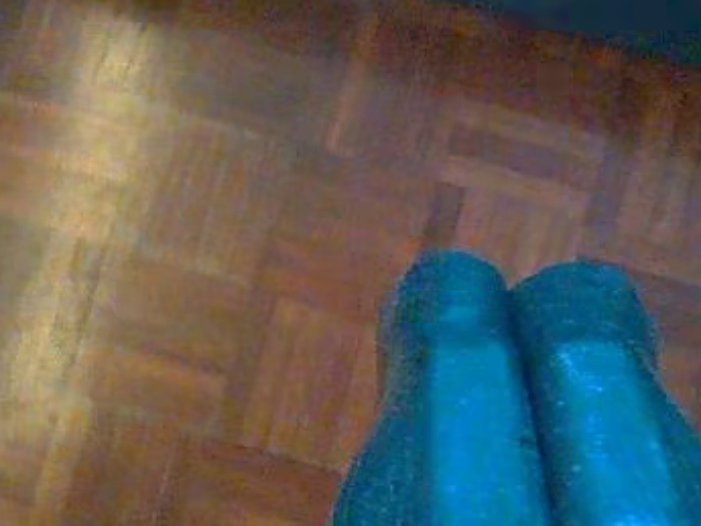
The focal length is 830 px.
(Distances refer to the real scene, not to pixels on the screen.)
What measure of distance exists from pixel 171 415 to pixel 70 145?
0.241 m

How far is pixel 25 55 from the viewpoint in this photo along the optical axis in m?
0.720

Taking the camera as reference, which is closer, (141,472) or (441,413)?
(441,413)

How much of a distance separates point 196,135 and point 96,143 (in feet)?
0.273

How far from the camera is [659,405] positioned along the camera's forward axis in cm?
6.3

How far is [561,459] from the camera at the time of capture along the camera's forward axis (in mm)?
59

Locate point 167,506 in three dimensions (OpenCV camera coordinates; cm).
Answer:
(-14.7, 19.8, 68.2)

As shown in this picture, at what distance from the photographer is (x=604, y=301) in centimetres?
7.8

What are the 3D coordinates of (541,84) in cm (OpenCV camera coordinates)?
(15.6, -14.6, 65.0)

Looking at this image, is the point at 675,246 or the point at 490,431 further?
the point at 675,246

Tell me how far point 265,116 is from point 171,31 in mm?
108

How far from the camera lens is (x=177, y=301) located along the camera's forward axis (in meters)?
0.692

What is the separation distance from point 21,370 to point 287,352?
219 mm

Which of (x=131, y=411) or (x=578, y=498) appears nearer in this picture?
(x=578, y=498)

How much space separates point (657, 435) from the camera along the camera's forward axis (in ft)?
0.193

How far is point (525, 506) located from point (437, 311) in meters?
0.025

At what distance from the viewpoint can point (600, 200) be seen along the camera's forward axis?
64.4 cm

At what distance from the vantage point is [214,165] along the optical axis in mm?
694

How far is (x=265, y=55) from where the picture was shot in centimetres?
69.0

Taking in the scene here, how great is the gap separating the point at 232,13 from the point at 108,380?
0.320 m

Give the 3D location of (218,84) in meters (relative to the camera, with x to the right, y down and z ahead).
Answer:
(-0.109, -0.150, 0.695)
